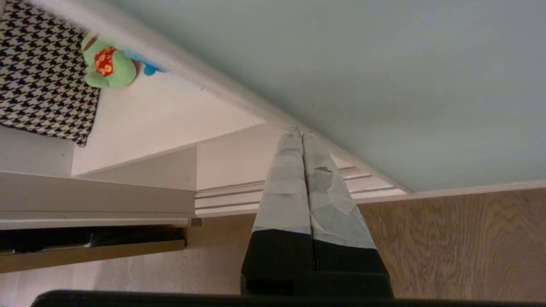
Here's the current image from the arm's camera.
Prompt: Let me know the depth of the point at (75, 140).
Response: approximately 714 millimetres

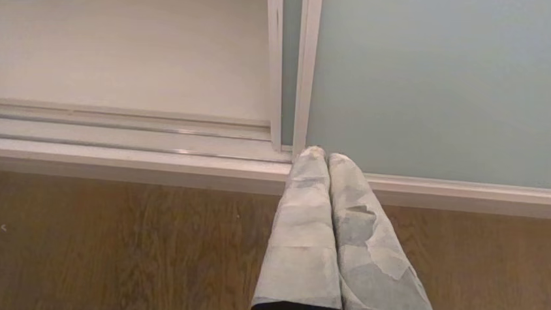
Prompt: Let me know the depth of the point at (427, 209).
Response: approximately 780 millimetres

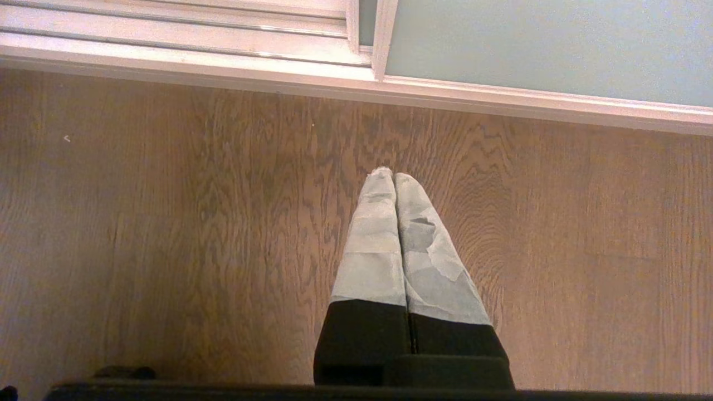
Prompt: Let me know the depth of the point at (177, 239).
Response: approximately 602 millimetres

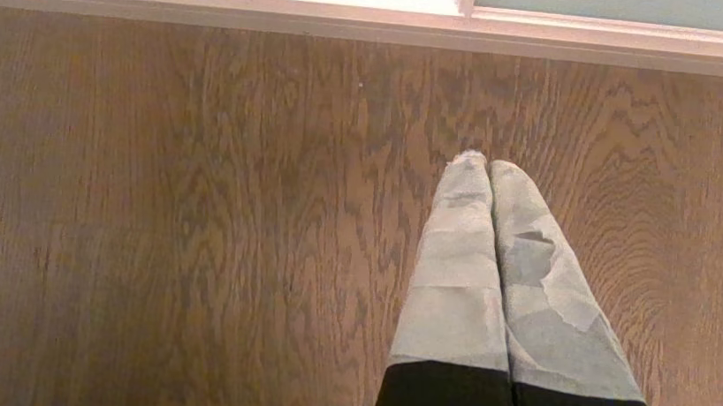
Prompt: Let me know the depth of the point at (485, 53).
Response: approximately 605 millimetres

